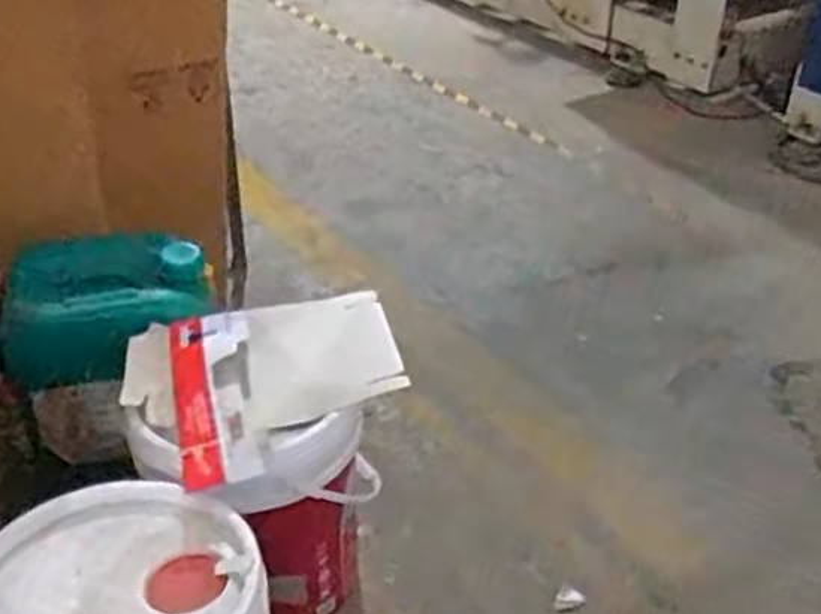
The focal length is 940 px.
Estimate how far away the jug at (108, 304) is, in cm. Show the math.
Endpoints: (0, 311), (212, 311)
Physical size ~ 31.3 cm
Size in the image = 212 - 0 = 212 px
Depth = focal length * physical size / size in the image = 940 * 31.3 / 212 = 138.8 cm
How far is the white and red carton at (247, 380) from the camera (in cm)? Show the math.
Endpoints: (126, 422), (403, 361)
Physical size ~ 37.2 cm
Size in the image = sqrt((403 - 126)**2 + (422 - 361)**2) = 284 px
Depth = focal length * physical size / size in the image = 940 * 37.2 / 284 = 123.1 cm
